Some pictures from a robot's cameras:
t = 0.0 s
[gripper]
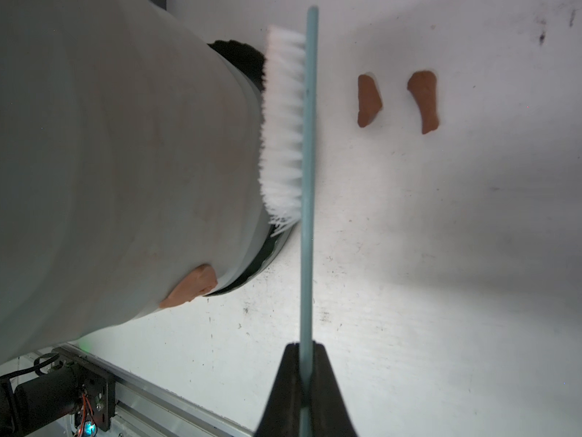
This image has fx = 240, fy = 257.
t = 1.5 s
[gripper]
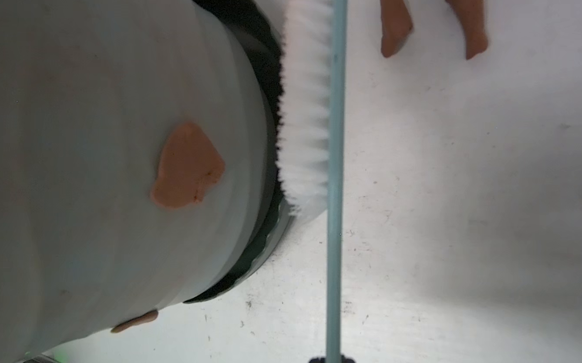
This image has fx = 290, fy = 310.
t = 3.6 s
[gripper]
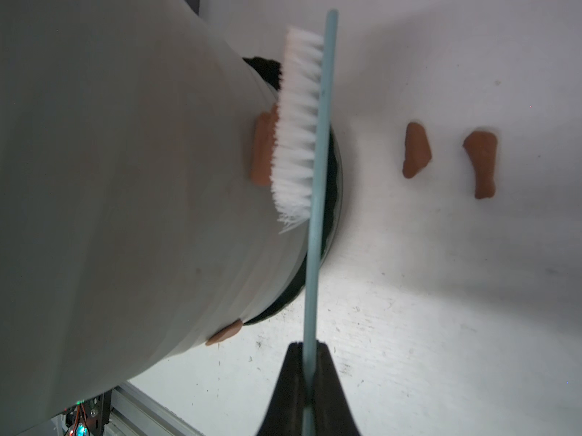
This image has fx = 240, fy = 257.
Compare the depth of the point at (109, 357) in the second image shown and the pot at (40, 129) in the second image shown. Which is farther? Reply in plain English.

Between the point at (109, 357) in the second image shown and the pot at (40, 129) in the second image shown, the greater distance from the camera belongs to the point at (109, 357) in the second image shown.

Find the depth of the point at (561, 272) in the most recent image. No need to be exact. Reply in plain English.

From where the picture was taken, the point at (561, 272) in the most recent image is about 12 centimetres away.

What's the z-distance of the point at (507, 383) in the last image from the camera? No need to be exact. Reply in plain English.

Looking through the camera, the point at (507, 383) in the last image is about 13 centimetres away.

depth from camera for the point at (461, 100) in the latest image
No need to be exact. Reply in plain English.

The image puts the point at (461, 100) in the latest image at a depth of 15 centimetres.

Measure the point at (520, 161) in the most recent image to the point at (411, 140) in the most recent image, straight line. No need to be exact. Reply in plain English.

Taking depth into account, the point at (520, 161) in the most recent image and the point at (411, 140) in the most recent image are 6 centimetres apart.

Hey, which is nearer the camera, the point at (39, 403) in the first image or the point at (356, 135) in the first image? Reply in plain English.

For the point at (39, 403) in the first image versus the point at (356, 135) in the first image, closer to the camera is the point at (356, 135) in the first image.

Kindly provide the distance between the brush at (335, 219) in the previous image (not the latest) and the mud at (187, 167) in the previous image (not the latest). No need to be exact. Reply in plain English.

The Euclidean distance from the brush at (335, 219) in the previous image (not the latest) to the mud at (187, 167) in the previous image (not the latest) measures 9 centimetres.

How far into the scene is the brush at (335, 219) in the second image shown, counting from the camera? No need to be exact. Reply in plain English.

The estimated depth of the brush at (335, 219) in the second image shown from the camera is 8 centimetres.

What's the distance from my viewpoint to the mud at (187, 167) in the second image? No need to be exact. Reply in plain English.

The image puts the mud at (187, 167) in the second image at a depth of 15 centimetres.

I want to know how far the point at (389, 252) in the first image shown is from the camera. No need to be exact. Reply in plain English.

Relative to the camera, the point at (389, 252) in the first image shown sits at a depth of 17 centimetres.

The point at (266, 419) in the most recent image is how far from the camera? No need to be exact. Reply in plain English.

Seen from the camera, the point at (266, 419) in the most recent image lies at a depth of 6 centimetres.

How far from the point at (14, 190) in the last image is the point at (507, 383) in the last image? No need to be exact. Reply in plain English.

As the crow flies, the point at (507, 383) in the last image to the point at (14, 190) in the last image is 22 centimetres.

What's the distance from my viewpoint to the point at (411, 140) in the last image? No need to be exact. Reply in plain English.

Looking through the camera, the point at (411, 140) in the last image is about 16 centimetres away.

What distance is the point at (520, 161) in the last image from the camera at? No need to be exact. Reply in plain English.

From where the picture was taken, the point at (520, 161) in the last image is about 13 centimetres away.

